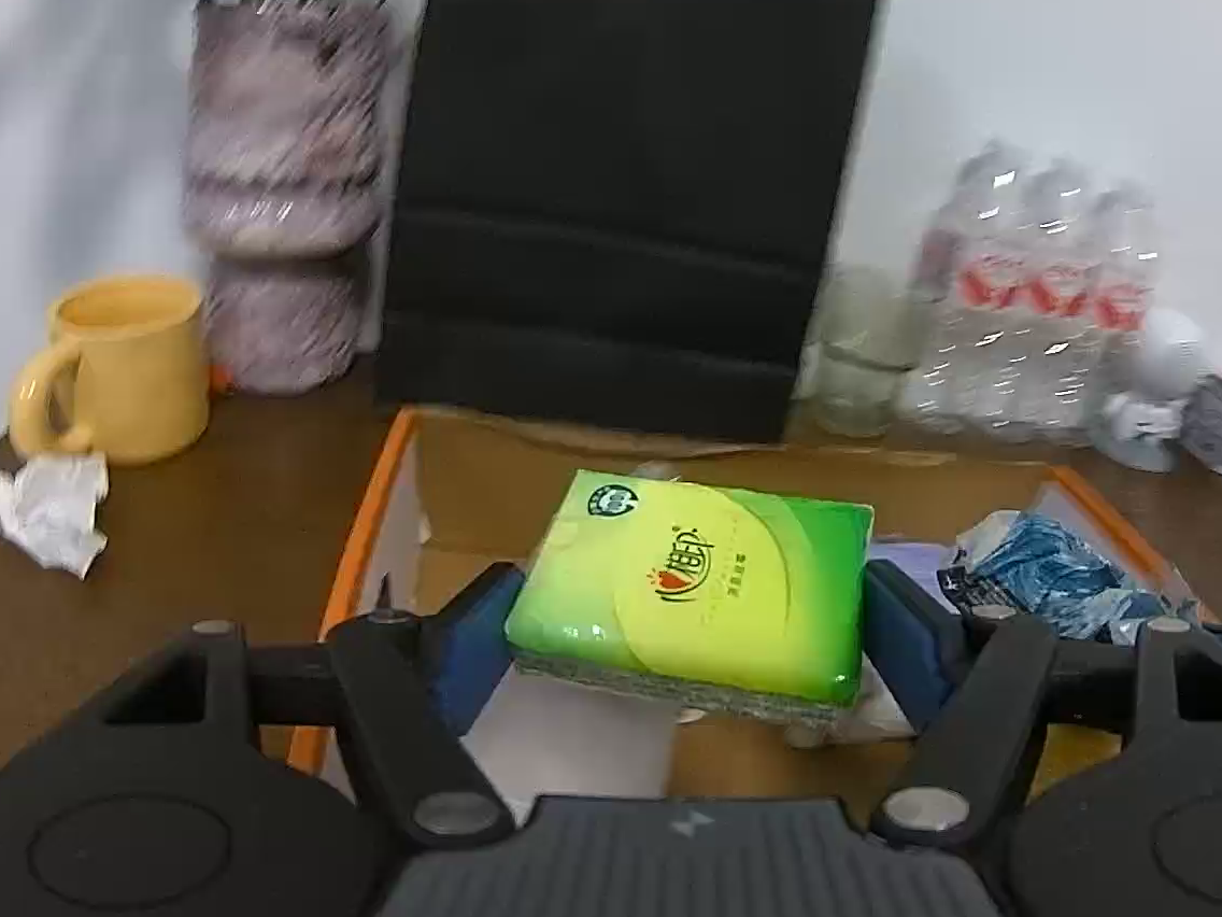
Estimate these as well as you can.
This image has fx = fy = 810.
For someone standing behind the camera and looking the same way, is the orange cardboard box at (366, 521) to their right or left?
left
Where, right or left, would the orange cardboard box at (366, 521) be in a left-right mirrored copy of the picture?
right
